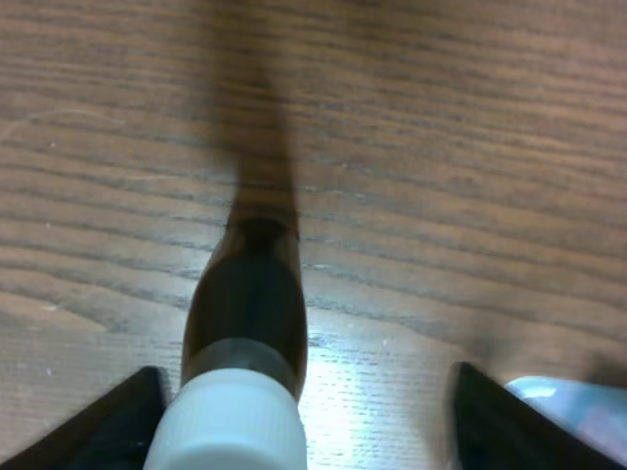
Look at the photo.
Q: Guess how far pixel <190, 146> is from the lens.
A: 16.4 cm
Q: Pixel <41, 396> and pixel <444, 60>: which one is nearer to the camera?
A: Pixel <444, 60>
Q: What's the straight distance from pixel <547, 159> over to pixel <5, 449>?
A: 27.9 cm
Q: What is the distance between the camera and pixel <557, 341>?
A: 19.8 cm
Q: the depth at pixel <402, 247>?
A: 18.1 cm
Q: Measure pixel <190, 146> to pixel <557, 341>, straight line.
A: 18.5 cm
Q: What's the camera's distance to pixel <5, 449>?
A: 19.7 cm
